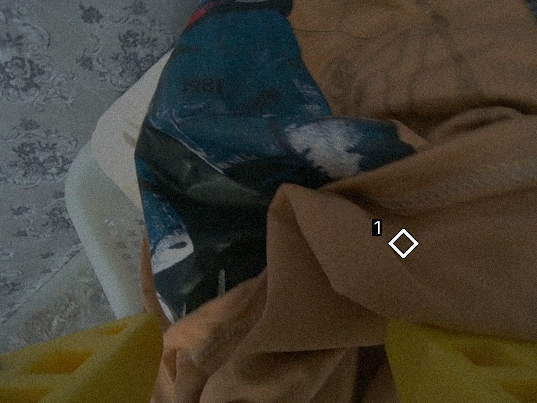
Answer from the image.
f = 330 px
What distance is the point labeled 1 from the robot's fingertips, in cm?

4.3 cm

